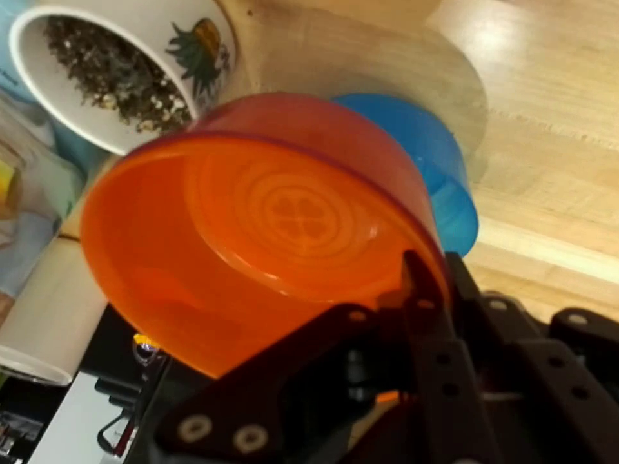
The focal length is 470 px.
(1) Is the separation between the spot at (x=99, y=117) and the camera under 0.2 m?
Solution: no
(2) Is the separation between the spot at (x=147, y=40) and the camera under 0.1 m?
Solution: no
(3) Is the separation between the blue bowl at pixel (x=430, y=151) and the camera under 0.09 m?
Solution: no
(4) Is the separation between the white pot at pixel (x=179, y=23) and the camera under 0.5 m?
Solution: yes
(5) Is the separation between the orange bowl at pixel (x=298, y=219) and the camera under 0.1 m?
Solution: no
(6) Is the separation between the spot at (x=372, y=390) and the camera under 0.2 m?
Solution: yes
